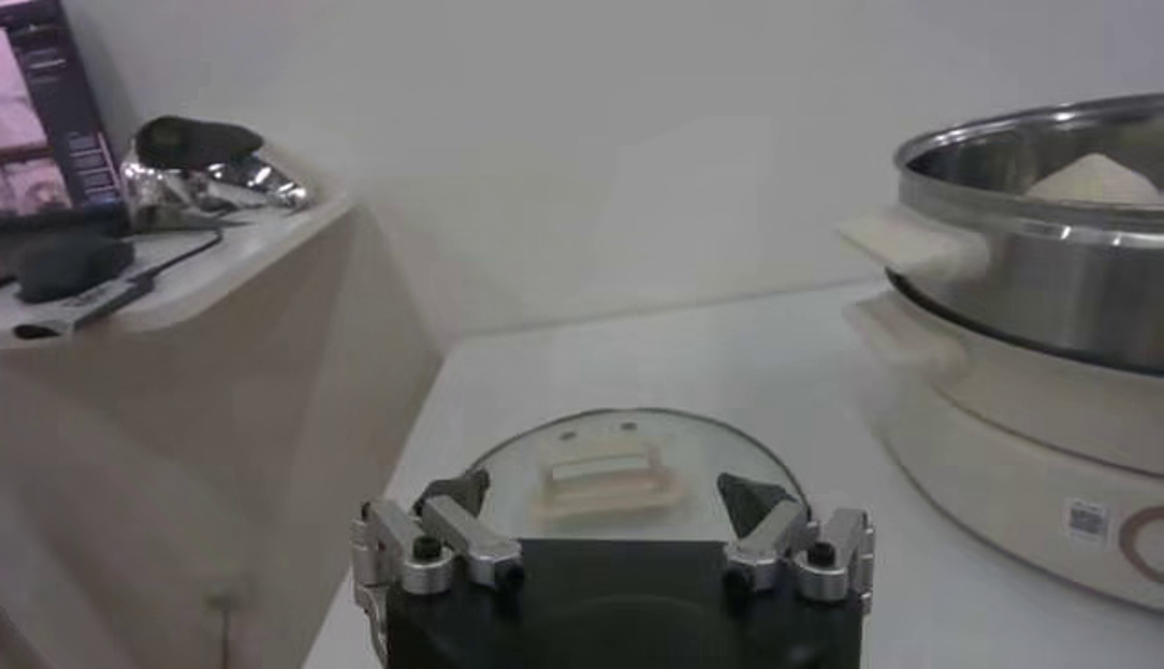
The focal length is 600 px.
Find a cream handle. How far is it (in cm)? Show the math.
Position in the image: (919, 248)
Edges: (849, 222), (984, 270)
Size in pixels = √((984 − 849)² + (270 − 222)²) = 143 px
Actual size ≈ 8.0 cm
Depth = focal length × actual size ÷ size in pixels = 600 × 8.0 ÷ 143 = 33.6 cm
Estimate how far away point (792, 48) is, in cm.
61.7
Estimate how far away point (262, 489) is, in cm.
90.2
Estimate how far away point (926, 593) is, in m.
0.348
